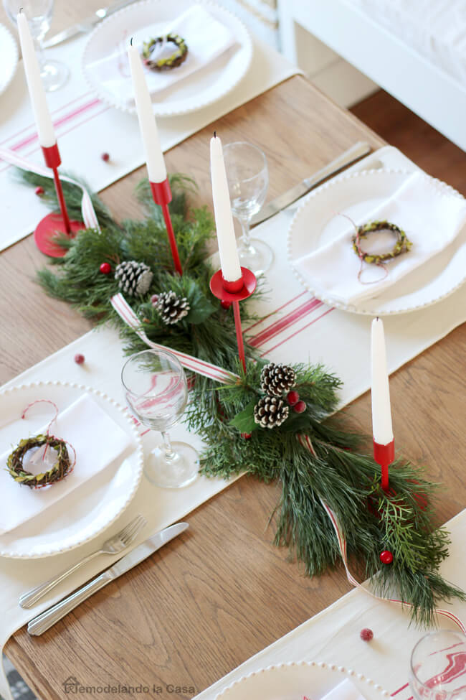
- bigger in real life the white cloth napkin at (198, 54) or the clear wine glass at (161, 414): the white cloth napkin
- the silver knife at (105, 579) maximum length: 25 cm
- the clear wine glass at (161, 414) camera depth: 143 cm
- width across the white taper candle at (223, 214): 2 cm
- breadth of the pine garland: 21 cm
